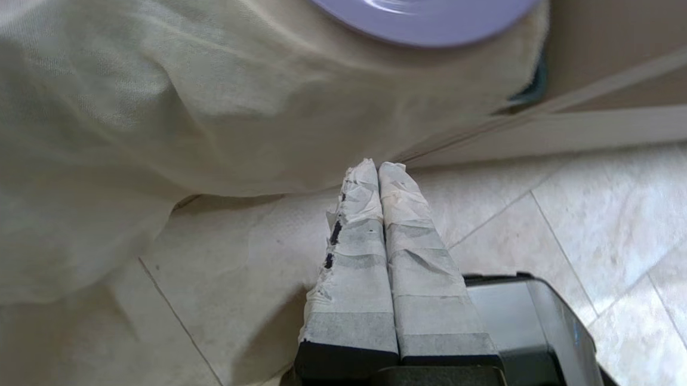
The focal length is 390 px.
Input: Check if the spot at [79, 330] is closer to camera than the spot at [351, 45].
Output: No
Input: Which is the far one, the spot at [548, 32] or the spot at [363, 73]? Answer in a sentence.
Output: Of the spot at [548, 32] and the spot at [363, 73], the camera is farther from the spot at [548, 32].
Input: Tell me which of the spot at [98, 164] and the spot at [453, 201] is more distant from the lens. Answer in a sentence.
Output: Comparing the spot at [98, 164] with the spot at [453, 201], the object at greater depth is the spot at [453, 201].
Input: What's the depth to the spot at [280, 231] (centimeters)? A rough figure will do. Answer in a sentence.
Output: From where the picture was taken, the spot at [280, 231] is about 69 cm away.
Input: Judging from the image, how far is the spot at [351, 45] from the spot at [280, 231] (centimeters)? A rough figure will do. Answer in a sentence.
Output: The spot at [280, 231] lies at a distance from the spot at [351, 45] of about 51 cm.
